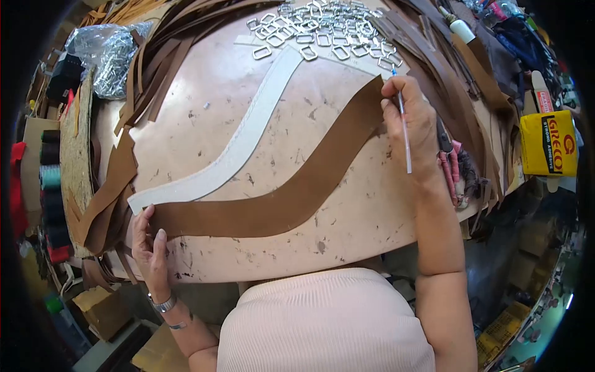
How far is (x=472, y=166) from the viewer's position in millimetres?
212

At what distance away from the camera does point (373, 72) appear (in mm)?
214

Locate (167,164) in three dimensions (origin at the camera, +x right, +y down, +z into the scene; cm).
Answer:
(-18.9, -3.3, 21.8)

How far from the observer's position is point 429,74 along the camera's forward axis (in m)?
0.20

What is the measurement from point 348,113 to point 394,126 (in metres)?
0.06

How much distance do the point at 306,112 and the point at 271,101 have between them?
4.5 cm

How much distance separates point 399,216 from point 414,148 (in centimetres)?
11.0

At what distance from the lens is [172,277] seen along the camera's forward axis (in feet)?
0.74

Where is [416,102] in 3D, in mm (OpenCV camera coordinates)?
(108, -80, 141)

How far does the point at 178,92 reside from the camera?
21.0cm

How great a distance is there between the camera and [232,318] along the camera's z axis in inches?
7.93

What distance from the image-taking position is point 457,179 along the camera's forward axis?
8.58 inches

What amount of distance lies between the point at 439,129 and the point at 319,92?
182 mm

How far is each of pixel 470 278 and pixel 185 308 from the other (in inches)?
80.82

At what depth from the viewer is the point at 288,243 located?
23.1cm

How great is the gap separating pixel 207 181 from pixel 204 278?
0.469 ft

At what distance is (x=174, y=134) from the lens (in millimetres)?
216

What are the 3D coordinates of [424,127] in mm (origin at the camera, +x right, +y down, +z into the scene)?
(115, -57, 144)
